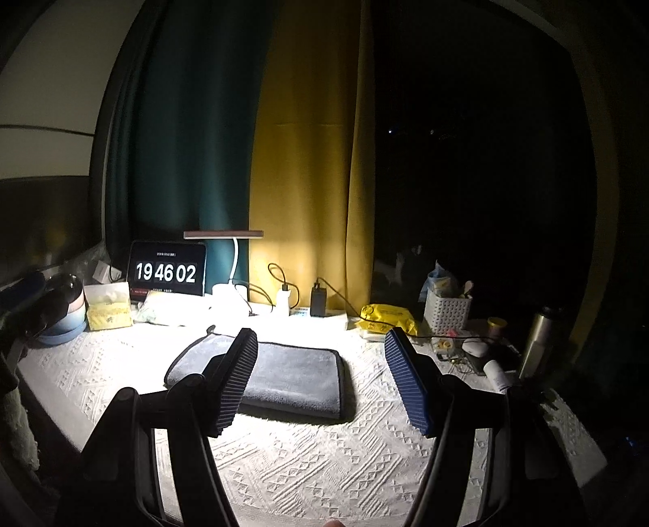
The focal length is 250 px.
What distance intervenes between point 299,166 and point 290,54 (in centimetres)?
32.0

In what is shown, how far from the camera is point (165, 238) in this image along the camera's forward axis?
66.5cm

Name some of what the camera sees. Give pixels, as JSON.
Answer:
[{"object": "steel flask", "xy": [537, 345]}]

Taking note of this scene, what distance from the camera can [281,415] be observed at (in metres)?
0.32

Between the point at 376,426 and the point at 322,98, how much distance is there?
665 mm

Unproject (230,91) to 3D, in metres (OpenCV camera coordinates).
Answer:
(-0.247, -0.470, 0.526)

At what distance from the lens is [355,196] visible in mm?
552

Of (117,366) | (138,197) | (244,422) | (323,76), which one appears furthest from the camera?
(138,197)

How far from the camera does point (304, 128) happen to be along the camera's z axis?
52.5 centimetres

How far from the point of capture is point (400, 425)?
30.5 centimetres

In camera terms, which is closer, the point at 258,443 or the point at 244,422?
the point at 258,443

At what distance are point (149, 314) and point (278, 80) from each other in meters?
0.66

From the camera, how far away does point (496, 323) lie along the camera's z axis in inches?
19.81

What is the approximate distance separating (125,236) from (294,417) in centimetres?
75.3

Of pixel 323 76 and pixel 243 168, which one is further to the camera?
pixel 243 168

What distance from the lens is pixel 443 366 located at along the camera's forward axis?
1.465 feet

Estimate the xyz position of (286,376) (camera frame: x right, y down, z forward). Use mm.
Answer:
(-62, 193, 402)

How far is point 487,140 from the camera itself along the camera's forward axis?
1.792 feet
